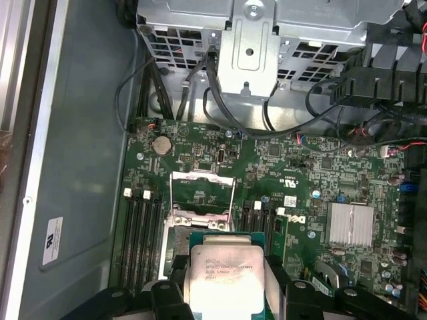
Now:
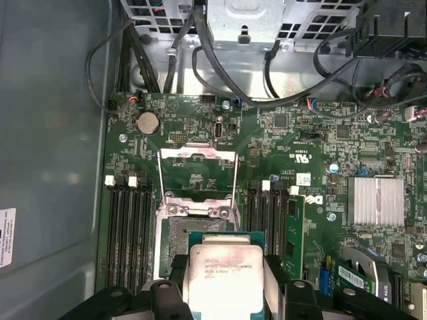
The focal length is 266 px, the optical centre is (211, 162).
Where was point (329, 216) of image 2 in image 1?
[309, 234]
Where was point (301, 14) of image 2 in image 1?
[296, 64]
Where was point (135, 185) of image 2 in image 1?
[148, 197]
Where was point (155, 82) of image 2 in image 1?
[169, 108]
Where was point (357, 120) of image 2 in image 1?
[340, 154]
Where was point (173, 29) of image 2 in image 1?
[188, 65]
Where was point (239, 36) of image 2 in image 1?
[241, 90]
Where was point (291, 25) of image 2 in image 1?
[288, 70]
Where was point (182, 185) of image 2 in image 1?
[187, 199]
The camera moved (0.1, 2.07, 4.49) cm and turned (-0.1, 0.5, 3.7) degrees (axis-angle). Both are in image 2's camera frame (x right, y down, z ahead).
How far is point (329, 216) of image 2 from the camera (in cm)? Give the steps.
In image 1: (309, 234)
Lens distortion: small
Without the rotation = (309, 234) rotated by (0.1, -0.5, -3.7) degrees = (311, 227)
Shift in x = 311 - 329 = -18 px
Pixels from centre = 311 - 211 = 100 px
Depth = (focal length * move right - pixels from centre * move ahead) / shift = (266 * 0.1 - 100 * 4.49) / (-18) = (26.6 - 449) / (-18) = -422.4 / (-18) = 23.5 cm
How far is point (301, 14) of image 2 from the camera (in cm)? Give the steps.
In image 1: (296, 64)
Lens distortion: small
Without the rotation = (296, 64) rotated by (0.1, -0.5, -3.7) degrees = (287, 59)
Shift in y = 59 - 14 = 45 px
Pixels from centre = 59 - 162 = -103 px
Depth = (focal length * move down - pixels from centre * move ahead) / shift = (266 * 2.07 - (-103) * 4.49) / 45 = (550.62 - (-462.47)) / 45 = 1013.09 / 45 = 22.5 cm
